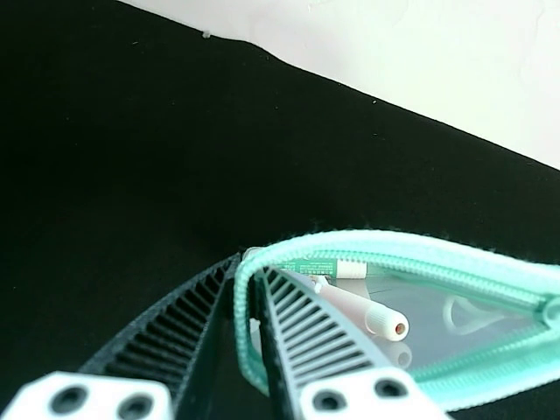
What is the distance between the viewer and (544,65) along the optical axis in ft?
1.17

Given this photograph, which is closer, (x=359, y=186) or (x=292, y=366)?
(x=292, y=366)

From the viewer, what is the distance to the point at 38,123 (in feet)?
0.89

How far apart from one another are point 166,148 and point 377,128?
0.17 meters

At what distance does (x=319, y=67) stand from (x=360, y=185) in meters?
0.10

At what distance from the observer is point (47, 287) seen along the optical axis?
0.25 meters

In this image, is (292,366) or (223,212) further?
(223,212)

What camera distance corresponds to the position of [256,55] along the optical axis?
1.046ft

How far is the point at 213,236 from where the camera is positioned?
0.898 ft

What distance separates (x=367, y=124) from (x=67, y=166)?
22.6 centimetres

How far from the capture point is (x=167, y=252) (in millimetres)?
265

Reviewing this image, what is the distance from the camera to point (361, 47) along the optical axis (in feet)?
1.10

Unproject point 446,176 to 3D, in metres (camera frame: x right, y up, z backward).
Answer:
(0.144, 0.024, -0.326)

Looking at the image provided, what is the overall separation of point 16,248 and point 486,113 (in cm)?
37.5

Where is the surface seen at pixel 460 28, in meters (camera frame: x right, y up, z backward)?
(0.165, 0.153, -0.346)

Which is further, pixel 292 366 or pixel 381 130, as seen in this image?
pixel 381 130

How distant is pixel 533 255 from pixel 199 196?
0.885 feet

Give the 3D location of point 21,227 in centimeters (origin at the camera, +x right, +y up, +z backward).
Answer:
(-15.7, -1.4, -25.2)

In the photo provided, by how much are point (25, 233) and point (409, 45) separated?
328 millimetres

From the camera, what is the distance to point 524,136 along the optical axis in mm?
350

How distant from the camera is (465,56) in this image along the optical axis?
0.35 metres
